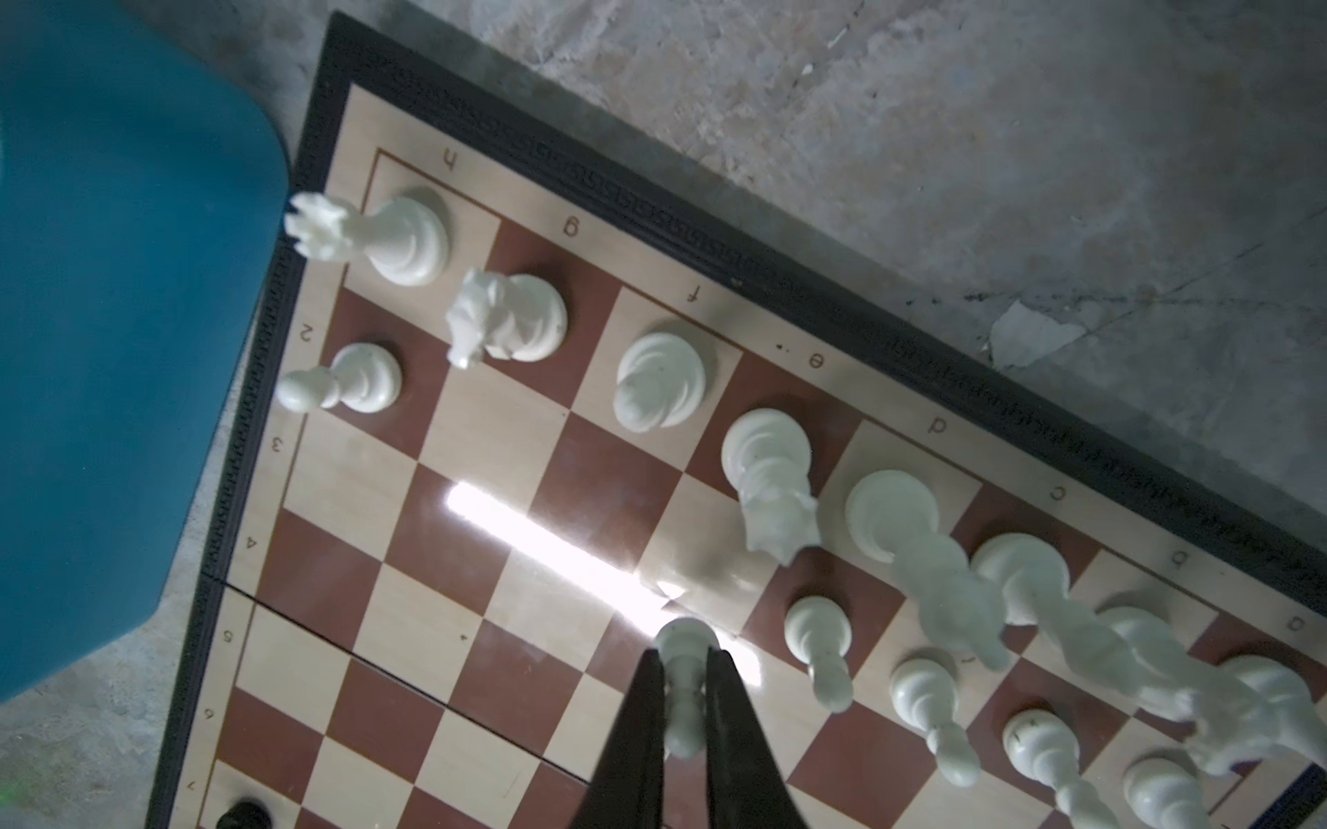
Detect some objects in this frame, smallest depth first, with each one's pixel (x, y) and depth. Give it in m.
- white chess knight: [1234, 724], 0.084 m
- white chess knight: [892, 516], 0.101 m
- chessboard: [405, 615], 0.131 m

